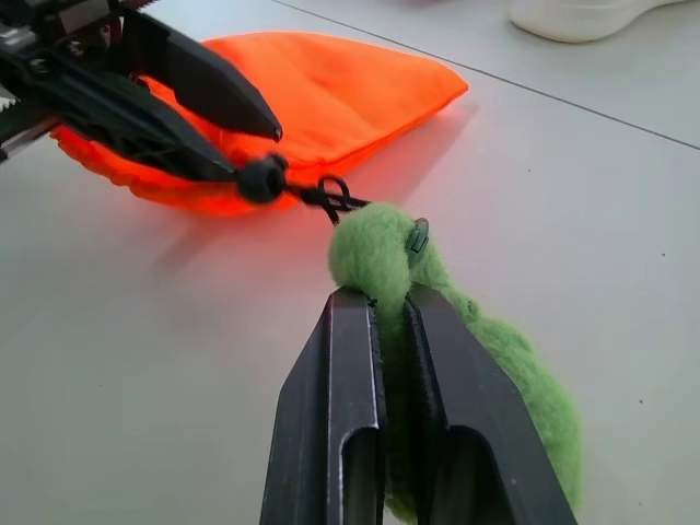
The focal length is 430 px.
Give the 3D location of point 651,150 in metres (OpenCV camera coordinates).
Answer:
(0.176, -0.064, 0.245)

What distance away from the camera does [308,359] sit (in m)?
0.069

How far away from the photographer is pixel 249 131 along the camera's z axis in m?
0.178

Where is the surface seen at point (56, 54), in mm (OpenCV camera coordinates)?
(-96, -69, 142)

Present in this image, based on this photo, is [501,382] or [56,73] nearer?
[501,382]

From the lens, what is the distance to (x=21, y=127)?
0.144 meters

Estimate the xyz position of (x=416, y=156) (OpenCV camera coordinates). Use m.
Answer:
(0.042, -0.061, 0.252)

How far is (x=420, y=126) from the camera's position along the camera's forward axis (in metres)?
0.271

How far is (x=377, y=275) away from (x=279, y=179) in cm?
7.9

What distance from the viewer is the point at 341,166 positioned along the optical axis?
220 mm

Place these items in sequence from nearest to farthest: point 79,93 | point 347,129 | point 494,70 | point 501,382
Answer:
1. point 501,382
2. point 79,93
3. point 347,129
4. point 494,70

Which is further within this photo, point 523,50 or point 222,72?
point 523,50

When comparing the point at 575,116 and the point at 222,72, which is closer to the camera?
the point at 222,72

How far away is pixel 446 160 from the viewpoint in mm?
248

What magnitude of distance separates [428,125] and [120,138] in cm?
18.4

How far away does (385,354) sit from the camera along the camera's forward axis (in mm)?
83

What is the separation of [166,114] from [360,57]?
0.162 meters

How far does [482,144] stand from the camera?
0.839 ft

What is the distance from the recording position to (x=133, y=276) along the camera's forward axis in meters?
0.201

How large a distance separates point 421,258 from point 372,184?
0.483ft

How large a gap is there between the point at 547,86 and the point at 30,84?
11.65 inches

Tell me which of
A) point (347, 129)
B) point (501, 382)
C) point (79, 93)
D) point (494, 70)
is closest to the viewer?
point (501, 382)

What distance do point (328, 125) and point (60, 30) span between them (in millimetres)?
120
